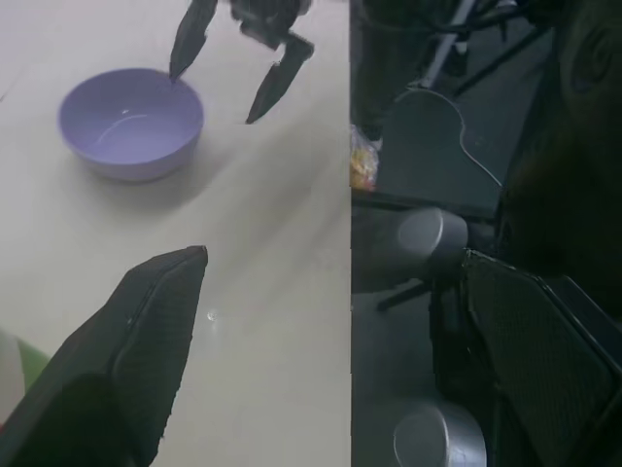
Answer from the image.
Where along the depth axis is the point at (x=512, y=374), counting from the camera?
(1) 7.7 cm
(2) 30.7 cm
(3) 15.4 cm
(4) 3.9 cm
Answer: 1
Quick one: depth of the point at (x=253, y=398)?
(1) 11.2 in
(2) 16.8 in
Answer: 1
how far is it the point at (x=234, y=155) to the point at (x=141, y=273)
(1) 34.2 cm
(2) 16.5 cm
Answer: 1
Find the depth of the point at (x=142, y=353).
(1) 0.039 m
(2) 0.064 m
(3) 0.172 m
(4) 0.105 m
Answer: 2
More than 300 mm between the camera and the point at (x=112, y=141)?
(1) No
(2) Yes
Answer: 2
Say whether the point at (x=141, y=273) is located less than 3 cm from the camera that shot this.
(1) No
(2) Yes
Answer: 1
